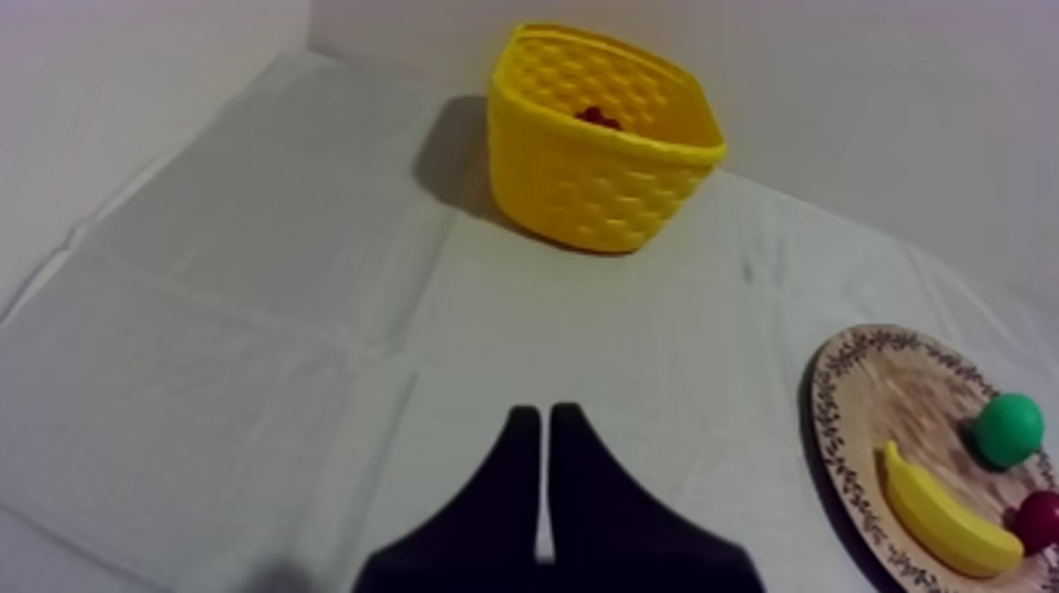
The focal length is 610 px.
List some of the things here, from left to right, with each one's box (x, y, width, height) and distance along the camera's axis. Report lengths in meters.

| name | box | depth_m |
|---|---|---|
| yellow plastic basket | [489, 24, 237, 228] | 0.411 |
| brown patterned plate | [808, 326, 251, 267] | 0.449 |
| yellow banana | [884, 440, 139, 137] | 0.311 |
| green ball | [972, 393, 73, 75] | 0.391 |

